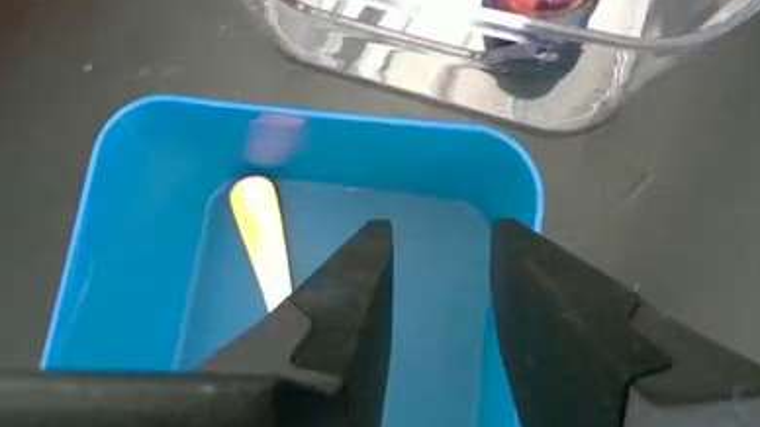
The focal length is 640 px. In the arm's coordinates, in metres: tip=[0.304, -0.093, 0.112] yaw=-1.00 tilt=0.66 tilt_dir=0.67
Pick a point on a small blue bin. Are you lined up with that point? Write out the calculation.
Small blue bin: pixel (424, 288)
Spot straight below the gripper: (437, 290)
Gap right in the image ≈ -0.005 m
Gap up in the image ≈ 0.001 m
Image right, in the arm's axes = (cos(yaw), sin(yaw)) = (cos(-1.00), sin(-1.00)) = (0.540, -0.841)
Image up, in the arm's axes = (-sin(yaw), cos(yaw)) = (0.841, 0.540)
Move = gap right * image right + gap up * image up = -0.005 * (0.540, -0.841) + 0.001 * (0.841, 0.540) = (-0.002, 0.005) m
Target = tip + move = (0.304, -0.093) + (-0.002, 0.005) = (0.302, -0.088) m
Length of the move = sqrt((-0.002)^2 + 0.005^2) = 0.005 m
Lined up (within 0.02 m)? 0.005 < 0.02, so yes
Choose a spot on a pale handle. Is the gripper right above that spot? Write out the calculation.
Pale handle: pixel (261, 236)
Spot straight below the gripper: (437, 290)
Gap right in the image ≈ -0.065 m
Gap up in the image ≈ 0.021 m
Image right, in the arm's axes = (cos(yaw), sin(yaw)) = (cos(-1.00), sin(-1.00)) = (0.540, -0.841)
Image up, in the arm's axes = (-sin(yaw), cos(yaw)) = (0.841, 0.540)
Move = gap right * image right + gap up * image up = -0.065 * (0.540, -0.841) + 0.021 * (0.841, 0.540) = (-0.017, 0.066) m
Target = tip + move = (0.304, -0.093) + (-0.017, 0.066) = (0.287, -0.027) m
Length of the move = sqrt((-0.017)^2 + 0.066^2) = 0.068 m
Lined up (within 0.02 m)? 0.068 >= 0.02, so no
